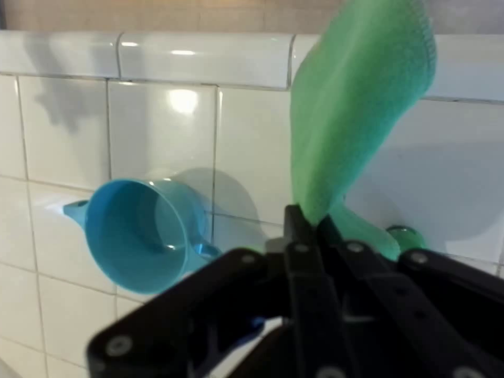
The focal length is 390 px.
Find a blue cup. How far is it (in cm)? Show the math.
Location: (140, 237)
Opposite edges: (95, 260), (202, 195)
Span in the image = √((202 − 95)² + (260 − 195)²) = 125 px
Physical span ≈ 10.7 cm
Distance from the camera = focal length × physical span ÷ span in the image = 390 × 10.7 ÷ 125 = 33.4 cm
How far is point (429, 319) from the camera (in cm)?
8.7
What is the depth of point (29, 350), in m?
0.497
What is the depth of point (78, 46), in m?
0.360
